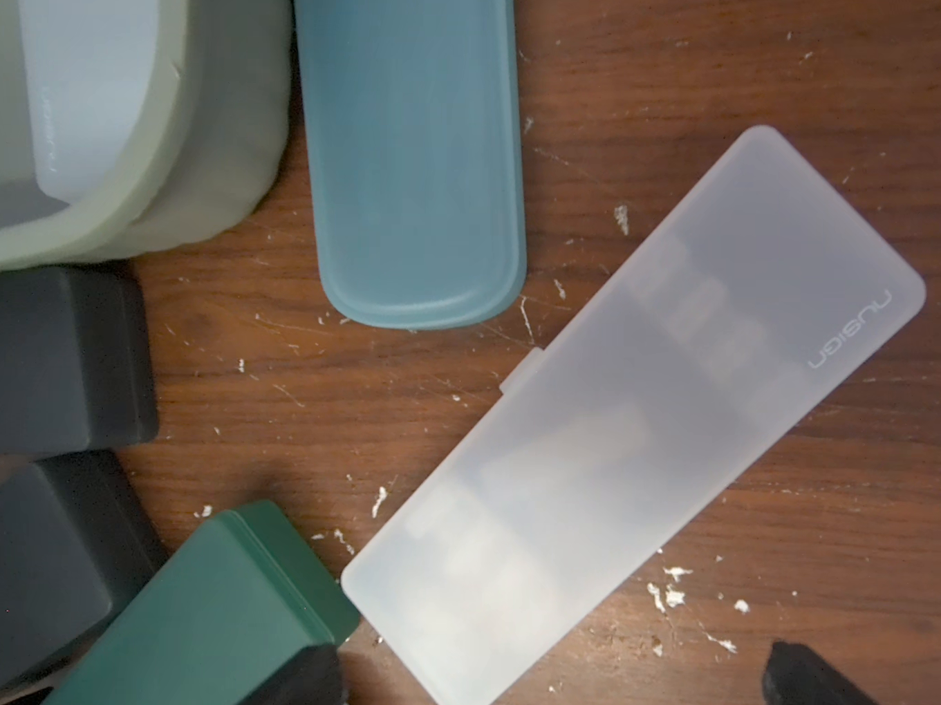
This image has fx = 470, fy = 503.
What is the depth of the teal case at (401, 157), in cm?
17.2
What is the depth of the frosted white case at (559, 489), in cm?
14.4
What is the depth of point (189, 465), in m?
0.21
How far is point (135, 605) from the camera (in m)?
0.19
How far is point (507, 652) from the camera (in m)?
0.16
